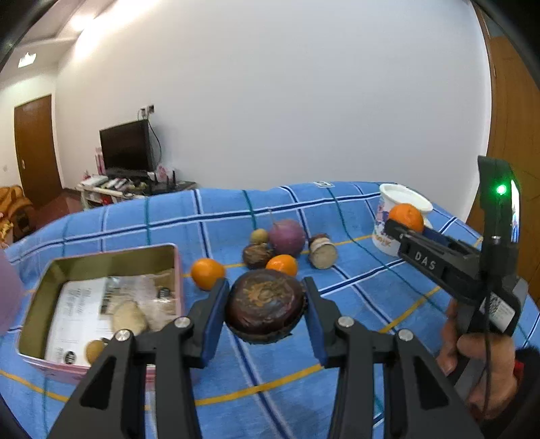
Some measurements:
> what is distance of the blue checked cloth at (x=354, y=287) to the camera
Roughly 9.2 in
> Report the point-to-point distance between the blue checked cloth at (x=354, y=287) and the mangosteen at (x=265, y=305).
Roughly 7.2 in
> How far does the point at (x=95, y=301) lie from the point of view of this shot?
Roughly 7.1 in
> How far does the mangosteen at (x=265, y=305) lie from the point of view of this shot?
Roughly 3.7 in
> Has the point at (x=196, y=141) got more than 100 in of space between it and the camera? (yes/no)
No
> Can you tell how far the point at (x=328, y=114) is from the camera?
Roughly 39.6 in
